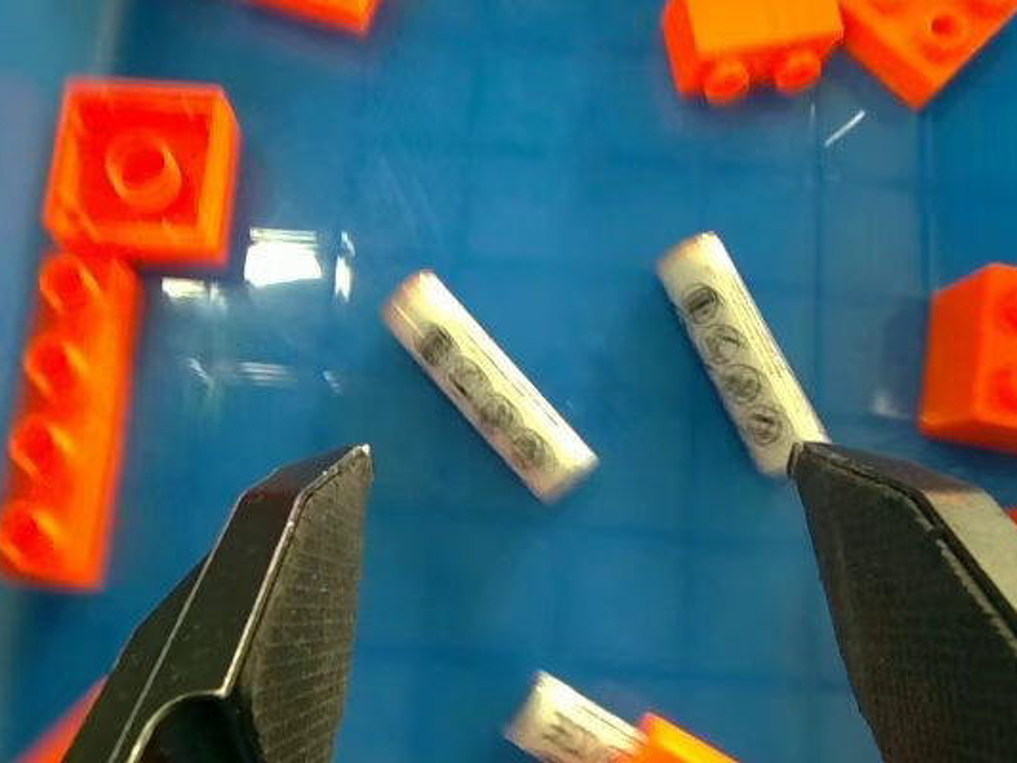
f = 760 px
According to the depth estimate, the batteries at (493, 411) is 0.14 m from the camera.
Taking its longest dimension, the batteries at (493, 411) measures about 0.05 m.
